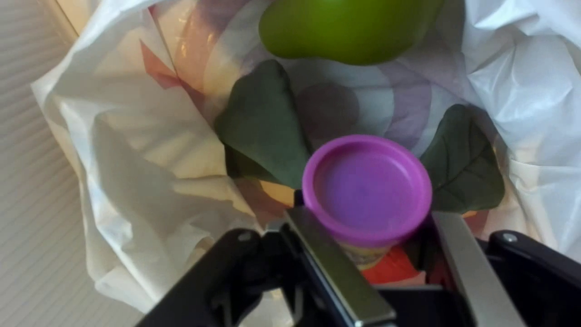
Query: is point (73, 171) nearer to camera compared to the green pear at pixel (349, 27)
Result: no
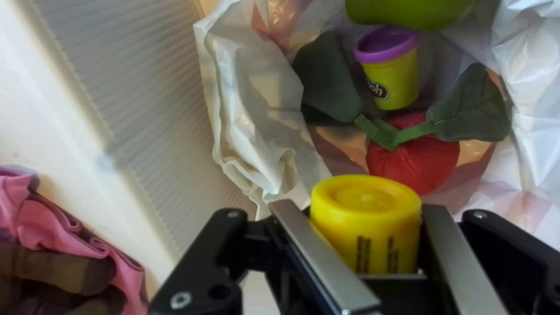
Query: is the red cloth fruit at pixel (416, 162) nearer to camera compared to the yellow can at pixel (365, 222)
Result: no
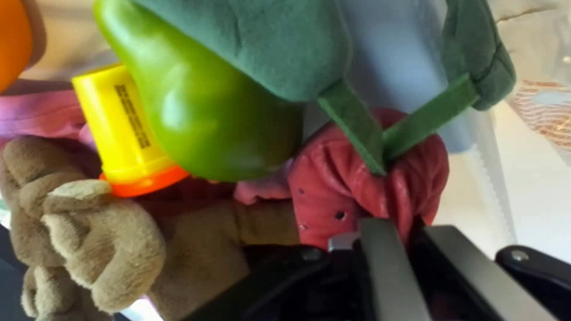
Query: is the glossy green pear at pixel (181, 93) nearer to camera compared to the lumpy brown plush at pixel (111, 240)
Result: yes
